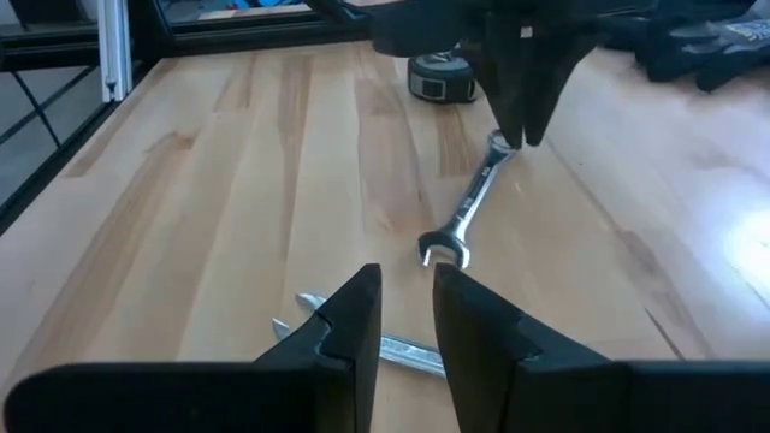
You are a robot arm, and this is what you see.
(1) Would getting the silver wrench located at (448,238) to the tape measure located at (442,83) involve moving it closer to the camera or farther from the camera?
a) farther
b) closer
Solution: a)
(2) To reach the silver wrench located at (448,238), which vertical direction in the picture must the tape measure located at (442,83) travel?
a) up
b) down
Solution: b)
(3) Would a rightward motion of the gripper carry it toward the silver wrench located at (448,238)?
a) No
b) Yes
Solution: b)
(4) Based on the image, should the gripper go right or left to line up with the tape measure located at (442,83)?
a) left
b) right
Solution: b)
